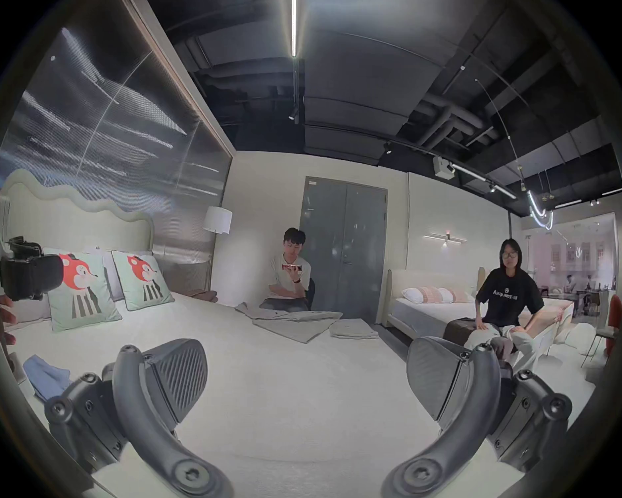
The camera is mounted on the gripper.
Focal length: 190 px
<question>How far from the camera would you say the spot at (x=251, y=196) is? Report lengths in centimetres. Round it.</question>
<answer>roughly 297 cm</answer>
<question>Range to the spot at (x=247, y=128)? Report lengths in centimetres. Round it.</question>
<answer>roughly 309 cm</answer>
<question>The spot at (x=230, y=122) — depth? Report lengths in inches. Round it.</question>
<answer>roughly 121 in</answer>
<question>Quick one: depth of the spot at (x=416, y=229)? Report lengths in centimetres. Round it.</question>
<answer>roughly 303 cm</answer>
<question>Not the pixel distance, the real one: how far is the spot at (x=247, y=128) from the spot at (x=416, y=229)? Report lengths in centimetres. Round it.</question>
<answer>roughly 376 cm</answer>
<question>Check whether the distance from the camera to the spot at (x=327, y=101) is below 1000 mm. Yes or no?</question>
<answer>no</answer>
